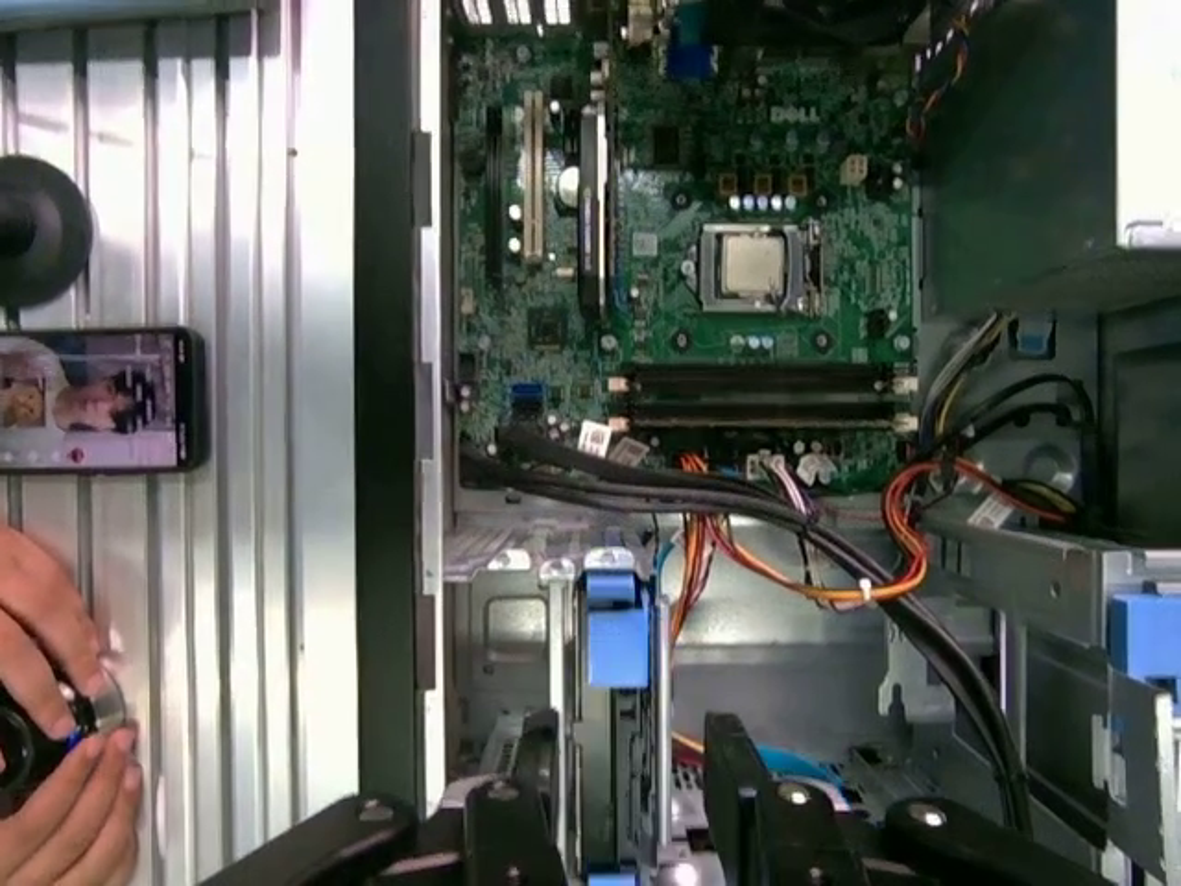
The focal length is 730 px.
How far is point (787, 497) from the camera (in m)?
0.347
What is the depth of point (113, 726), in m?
0.406
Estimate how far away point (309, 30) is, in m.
0.405
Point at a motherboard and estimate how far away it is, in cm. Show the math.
Position in the image: (687, 213)
Edge pixels: (457, 258), (913, 255)
Apparent span = sqrt((913 - 457)^2 + (258 - 255)^2) = 456 px
Real span: about 24.5 cm
Distance from the camera = focal length * real span / apparent span = 730 * 24.5 / 456 = 39.2 cm
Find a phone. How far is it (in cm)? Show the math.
Position in the image: (96, 401)
Edge pixels: (102, 328), (105, 472)
Apparent span = sqrt((105 - 102)^2 + (472 - 328)^2) = 144 px
Real span: about 7.9 cm
Distance from the camera = focal length * real span / apparent span = 730 * 7.9 / 144 = 40.0 cm
